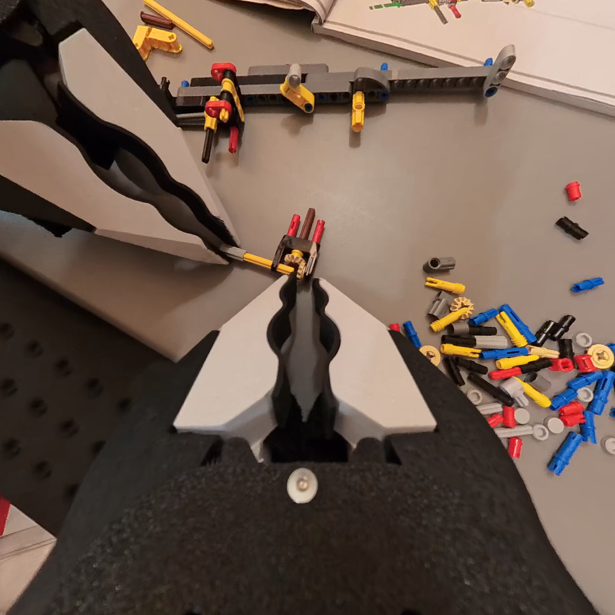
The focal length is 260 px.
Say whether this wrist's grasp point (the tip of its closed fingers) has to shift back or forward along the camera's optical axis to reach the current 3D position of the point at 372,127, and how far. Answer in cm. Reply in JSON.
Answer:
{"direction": "forward", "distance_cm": 1.9}

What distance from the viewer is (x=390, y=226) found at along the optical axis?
161 millimetres

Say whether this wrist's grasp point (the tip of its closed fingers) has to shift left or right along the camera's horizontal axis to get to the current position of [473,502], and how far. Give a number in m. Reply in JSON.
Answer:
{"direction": "right", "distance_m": 0.033}

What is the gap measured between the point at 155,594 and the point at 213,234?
162 millimetres

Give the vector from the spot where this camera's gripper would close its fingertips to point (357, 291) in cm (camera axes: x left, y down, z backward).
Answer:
(-3.1, 0.6, -0.5)

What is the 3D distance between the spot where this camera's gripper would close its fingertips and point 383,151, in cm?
10.2

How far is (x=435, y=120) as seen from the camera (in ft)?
0.554

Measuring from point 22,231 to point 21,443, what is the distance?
0.137 metres

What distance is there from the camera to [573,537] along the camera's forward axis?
0.130m

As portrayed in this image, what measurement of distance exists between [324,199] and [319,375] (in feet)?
0.363

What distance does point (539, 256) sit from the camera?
15.2cm

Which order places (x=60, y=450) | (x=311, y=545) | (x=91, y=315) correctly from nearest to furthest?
(x=311, y=545)
(x=60, y=450)
(x=91, y=315)

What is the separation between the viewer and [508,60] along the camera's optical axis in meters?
0.143

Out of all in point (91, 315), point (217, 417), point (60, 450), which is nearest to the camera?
point (217, 417)

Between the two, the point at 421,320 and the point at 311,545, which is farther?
the point at 421,320

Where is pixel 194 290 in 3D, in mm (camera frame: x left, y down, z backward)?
(72, -11, -163)

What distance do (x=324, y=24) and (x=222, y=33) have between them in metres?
0.076

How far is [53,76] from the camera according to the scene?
4.19 inches

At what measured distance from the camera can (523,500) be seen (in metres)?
0.051

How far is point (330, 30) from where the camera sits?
7.05 inches

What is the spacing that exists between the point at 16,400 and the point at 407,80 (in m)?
0.296

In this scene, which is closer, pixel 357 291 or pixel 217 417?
pixel 217 417

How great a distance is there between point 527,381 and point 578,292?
60 mm

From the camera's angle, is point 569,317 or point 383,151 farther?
point 383,151

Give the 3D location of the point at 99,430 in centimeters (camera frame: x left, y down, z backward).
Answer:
(10.8, 6.4, -13.4)

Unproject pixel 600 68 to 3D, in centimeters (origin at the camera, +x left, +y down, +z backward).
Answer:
(-18.3, -15.0, -16.2)

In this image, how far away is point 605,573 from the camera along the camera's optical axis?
0.127 metres
